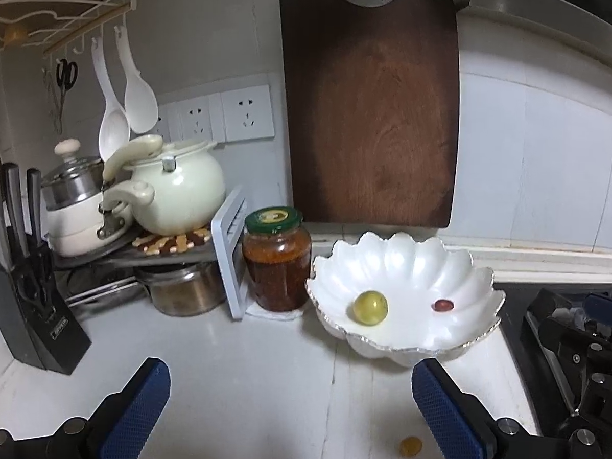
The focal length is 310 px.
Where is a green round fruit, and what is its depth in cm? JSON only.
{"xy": [369, 307], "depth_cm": 40.9}
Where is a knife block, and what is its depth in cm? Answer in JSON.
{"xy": [51, 340], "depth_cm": 36.2}
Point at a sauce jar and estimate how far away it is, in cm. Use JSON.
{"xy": [275, 238], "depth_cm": 42.3}
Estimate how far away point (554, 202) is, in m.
0.435
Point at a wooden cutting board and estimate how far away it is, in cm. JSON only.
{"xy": [372, 76], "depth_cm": 38.3}
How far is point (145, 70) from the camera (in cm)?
44.2
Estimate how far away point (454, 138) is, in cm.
40.3
